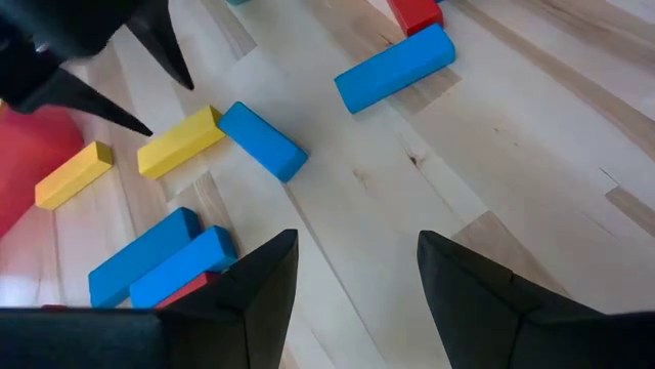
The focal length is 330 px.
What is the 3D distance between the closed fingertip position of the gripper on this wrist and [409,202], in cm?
8.9

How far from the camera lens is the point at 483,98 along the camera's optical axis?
0.643ft

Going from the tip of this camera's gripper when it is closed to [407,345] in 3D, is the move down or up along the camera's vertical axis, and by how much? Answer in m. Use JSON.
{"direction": "down", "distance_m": 0.060}

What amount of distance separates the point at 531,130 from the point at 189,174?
0.774 feet

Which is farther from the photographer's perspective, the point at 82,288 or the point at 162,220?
the point at 82,288

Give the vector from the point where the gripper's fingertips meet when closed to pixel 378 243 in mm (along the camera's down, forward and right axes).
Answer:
(13, 79, 17)

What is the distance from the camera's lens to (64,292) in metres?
0.26

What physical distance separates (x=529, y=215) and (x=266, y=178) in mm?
161

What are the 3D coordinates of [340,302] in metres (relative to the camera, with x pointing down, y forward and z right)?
(0.064, 0.184, 0.005)

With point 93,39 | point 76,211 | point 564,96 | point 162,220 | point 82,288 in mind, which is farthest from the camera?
point 76,211

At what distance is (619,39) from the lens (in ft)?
0.59

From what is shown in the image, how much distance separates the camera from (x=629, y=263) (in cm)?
14.5

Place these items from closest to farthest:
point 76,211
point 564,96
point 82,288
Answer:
point 564,96, point 82,288, point 76,211

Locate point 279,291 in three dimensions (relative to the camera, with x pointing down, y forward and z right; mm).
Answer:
(24, 78, -12)

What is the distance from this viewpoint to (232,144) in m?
0.26

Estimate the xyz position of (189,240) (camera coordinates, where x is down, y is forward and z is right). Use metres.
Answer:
(0.035, 0.220, -0.094)

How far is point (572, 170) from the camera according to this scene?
0.544 feet

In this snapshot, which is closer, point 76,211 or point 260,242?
point 260,242

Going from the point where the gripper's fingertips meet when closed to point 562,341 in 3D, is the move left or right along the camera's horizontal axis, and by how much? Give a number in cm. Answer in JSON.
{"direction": "right", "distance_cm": 2.5}

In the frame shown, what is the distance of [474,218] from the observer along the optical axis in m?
0.17

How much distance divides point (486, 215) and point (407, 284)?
5.5 cm

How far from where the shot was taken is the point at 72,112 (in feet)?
1.17

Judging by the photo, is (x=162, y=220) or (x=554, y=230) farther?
(x=162, y=220)

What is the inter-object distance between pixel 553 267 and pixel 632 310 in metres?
0.03

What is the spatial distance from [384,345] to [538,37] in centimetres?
19.9

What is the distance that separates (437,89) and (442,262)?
0.497ft

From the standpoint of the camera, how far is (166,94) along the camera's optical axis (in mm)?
308
